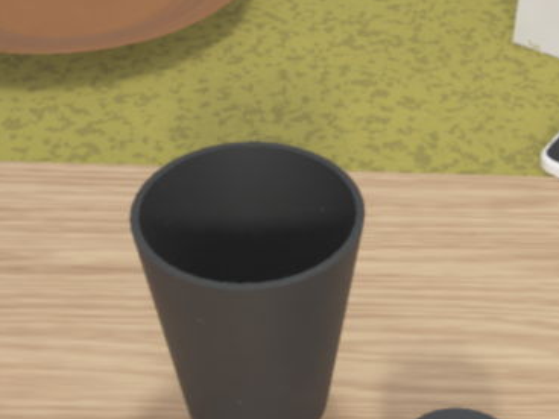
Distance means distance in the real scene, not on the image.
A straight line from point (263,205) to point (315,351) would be sixty-five millimetres long.
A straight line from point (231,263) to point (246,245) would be ten millimetres long.
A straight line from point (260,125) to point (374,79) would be seventy-eight millimetres long.
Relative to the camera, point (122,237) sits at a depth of five hundred eleven millimetres.
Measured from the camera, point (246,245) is four hundred twenty-four millimetres away.
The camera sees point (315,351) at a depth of three hundred seventy-nine millimetres.
